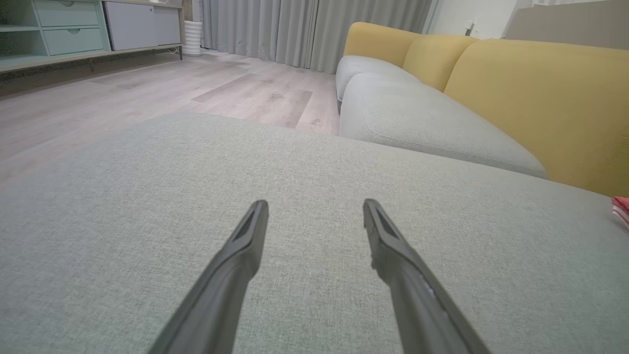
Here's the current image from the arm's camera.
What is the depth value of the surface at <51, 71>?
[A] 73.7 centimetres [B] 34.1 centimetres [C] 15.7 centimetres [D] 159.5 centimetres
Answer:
D
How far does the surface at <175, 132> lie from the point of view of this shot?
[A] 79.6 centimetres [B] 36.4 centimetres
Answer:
B
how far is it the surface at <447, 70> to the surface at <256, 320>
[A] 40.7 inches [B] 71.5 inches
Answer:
B
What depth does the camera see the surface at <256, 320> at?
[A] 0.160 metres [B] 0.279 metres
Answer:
A
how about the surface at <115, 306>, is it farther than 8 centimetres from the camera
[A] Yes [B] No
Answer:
A
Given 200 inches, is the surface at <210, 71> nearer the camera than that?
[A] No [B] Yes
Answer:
B
